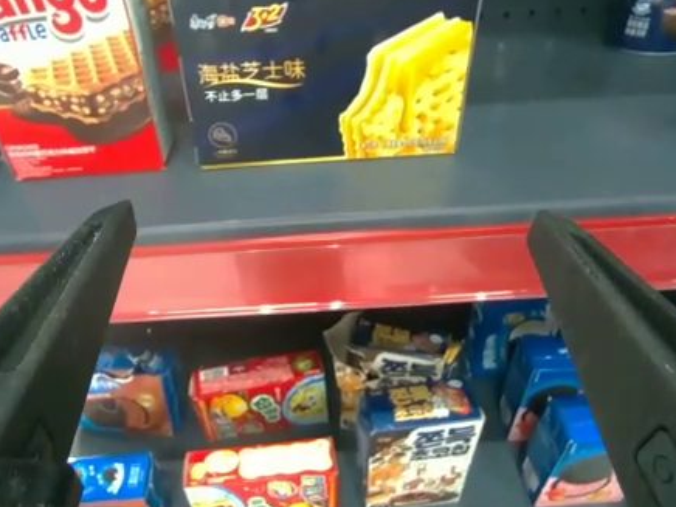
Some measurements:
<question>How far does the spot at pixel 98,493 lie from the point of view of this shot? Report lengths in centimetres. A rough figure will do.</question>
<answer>47 cm.</answer>
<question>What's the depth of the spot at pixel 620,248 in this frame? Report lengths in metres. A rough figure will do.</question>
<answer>0.28 m.</answer>
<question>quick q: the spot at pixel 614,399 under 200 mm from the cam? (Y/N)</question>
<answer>Y.</answer>
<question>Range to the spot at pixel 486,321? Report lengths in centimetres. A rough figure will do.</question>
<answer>63 cm.</answer>
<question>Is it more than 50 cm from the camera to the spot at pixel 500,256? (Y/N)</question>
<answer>N.</answer>
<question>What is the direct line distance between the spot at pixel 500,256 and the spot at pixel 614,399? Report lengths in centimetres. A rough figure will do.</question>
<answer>18 cm.</answer>
